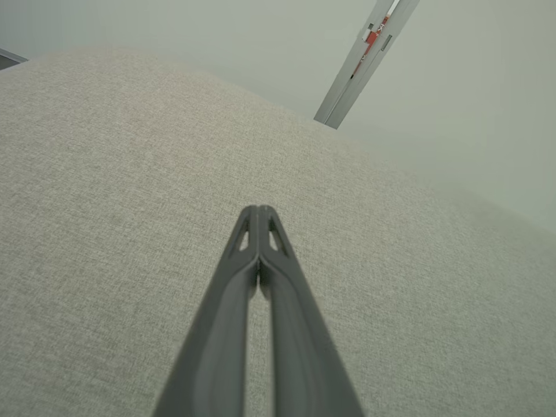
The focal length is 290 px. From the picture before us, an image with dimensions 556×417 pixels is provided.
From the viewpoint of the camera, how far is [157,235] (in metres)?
0.187

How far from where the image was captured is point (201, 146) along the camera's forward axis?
0.269m

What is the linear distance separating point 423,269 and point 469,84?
0.615 metres

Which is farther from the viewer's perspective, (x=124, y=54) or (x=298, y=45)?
(x=298, y=45)

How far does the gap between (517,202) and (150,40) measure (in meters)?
1.115

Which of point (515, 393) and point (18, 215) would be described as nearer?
point (18, 215)

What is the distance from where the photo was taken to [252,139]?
1.031 feet

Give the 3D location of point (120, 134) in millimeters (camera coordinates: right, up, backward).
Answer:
(-142, 67, -238)

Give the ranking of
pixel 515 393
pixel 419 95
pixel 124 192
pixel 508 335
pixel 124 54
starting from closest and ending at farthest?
1. pixel 124 192
2. pixel 515 393
3. pixel 508 335
4. pixel 124 54
5. pixel 419 95

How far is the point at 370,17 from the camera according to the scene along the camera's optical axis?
61.4 cm

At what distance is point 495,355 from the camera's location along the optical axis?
0.798 feet

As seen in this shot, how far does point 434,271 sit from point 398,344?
0.326 ft

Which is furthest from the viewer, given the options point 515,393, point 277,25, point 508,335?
point 277,25

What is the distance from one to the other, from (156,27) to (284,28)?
1.067 ft

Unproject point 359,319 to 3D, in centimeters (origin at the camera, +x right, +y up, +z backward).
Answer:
(5.9, -8.0, -21.2)

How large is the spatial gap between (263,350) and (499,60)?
0.801m

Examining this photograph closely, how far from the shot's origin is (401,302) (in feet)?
0.779

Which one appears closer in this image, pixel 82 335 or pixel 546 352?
pixel 82 335

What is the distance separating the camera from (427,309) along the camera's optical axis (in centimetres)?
24.5

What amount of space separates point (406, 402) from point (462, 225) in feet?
0.853

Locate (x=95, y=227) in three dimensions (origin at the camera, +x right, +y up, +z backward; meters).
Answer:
(-0.119, -0.012, -0.173)

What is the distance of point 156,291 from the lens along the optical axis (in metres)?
0.165

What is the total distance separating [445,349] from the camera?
22.6 cm
